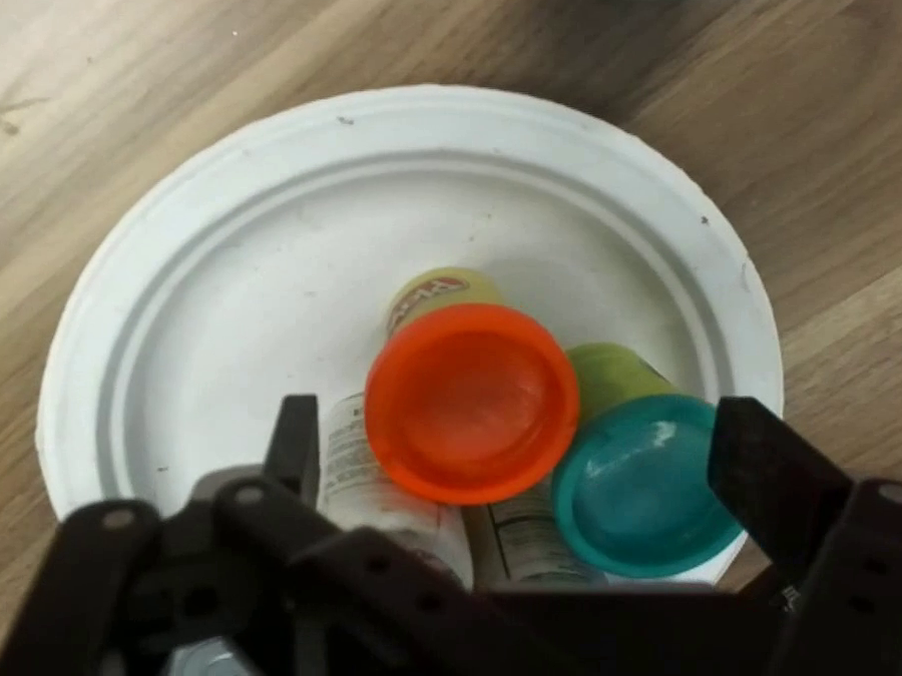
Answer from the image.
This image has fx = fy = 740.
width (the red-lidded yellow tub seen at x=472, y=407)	5.0 cm
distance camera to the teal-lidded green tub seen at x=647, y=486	18.2 cm
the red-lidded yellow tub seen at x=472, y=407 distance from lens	17.3 cm
